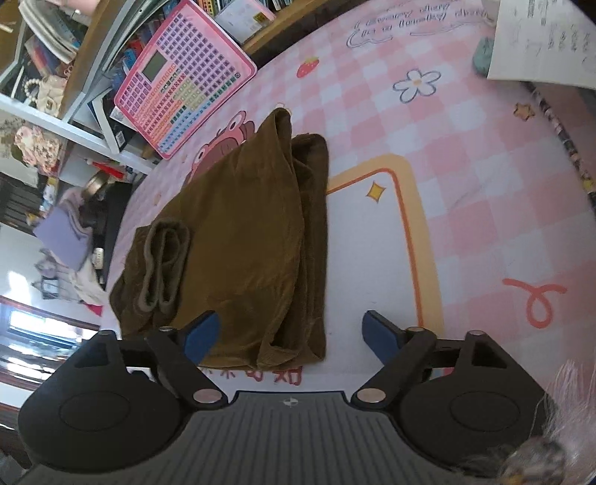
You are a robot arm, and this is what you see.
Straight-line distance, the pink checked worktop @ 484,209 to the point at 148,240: 32.6 centimetres.
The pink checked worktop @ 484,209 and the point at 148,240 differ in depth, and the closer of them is the pink checked worktop @ 484,209.
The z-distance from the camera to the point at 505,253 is 11.2 centimetres.
